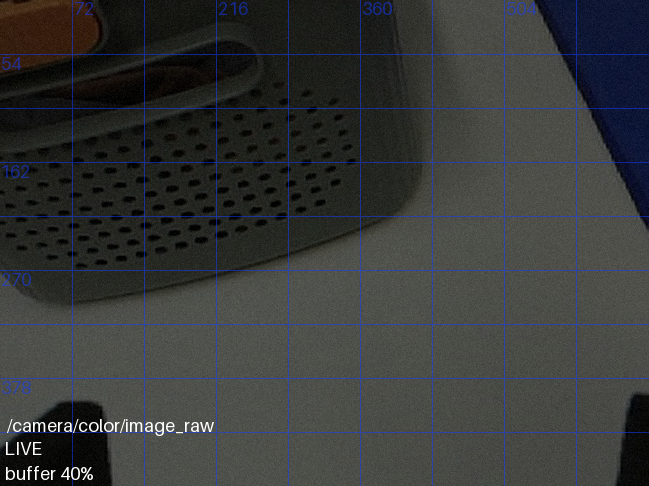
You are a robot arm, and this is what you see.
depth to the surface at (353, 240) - 465 millimetres.
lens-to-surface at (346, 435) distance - 398 millimetres.
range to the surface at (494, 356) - 404 millimetres.
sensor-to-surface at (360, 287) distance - 446 millimetres.
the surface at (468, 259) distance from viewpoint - 440 millimetres.
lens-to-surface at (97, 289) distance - 464 millimetres.
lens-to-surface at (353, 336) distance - 428 millimetres.
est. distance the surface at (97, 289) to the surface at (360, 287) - 137 millimetres.
